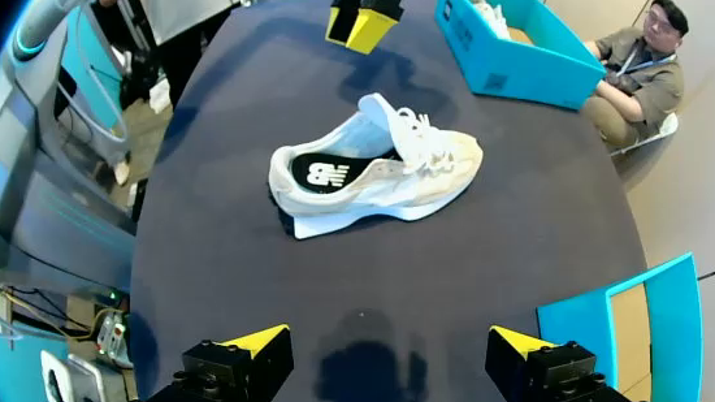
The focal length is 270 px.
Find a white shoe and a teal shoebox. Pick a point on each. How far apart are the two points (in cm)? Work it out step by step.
White shoe: pixel (385, 164), depth ≈ 27.4 cm
Teal shoebox: pixel (551, 70), depth ≈ 40.2 cm
Offset across the image ≈ 40.7 cm
Depth offset = 40.2 − 27.4 = 12.8 cm
Total distance = √(offset across the image² + depth offset²) = √(40.7² + 12.8²) = 42.7 cm
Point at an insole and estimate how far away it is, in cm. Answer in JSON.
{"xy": [321, 172], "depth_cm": 30.8}
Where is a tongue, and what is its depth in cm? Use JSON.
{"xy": [373, 106], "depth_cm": 26.2}
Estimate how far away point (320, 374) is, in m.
0.30
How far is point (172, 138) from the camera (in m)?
0.40
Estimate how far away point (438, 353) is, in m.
0.32
